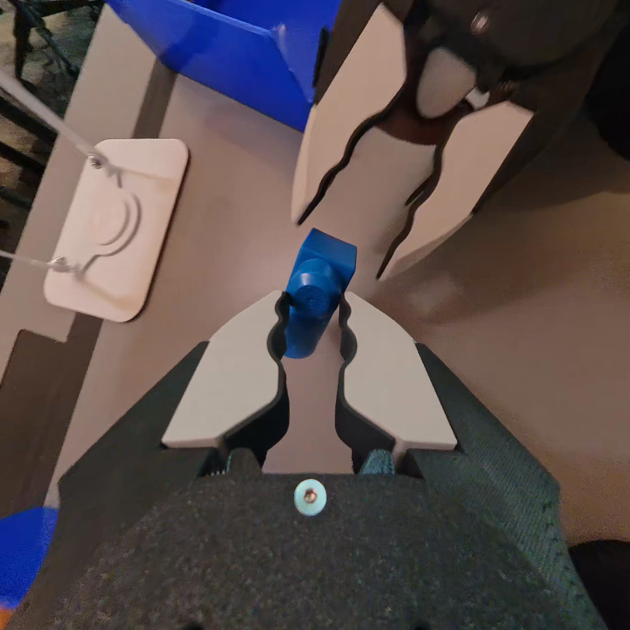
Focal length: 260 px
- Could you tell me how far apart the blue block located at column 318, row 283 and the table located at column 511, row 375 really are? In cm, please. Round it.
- 17 centimetres
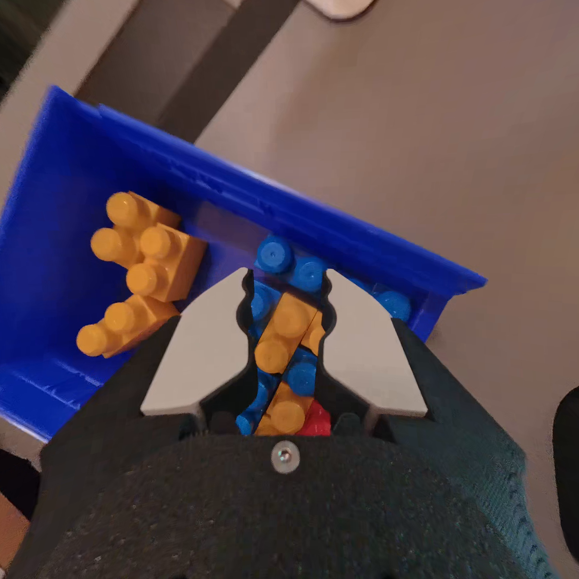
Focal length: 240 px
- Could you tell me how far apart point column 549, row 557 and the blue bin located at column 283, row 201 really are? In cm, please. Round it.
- 40 centimetres
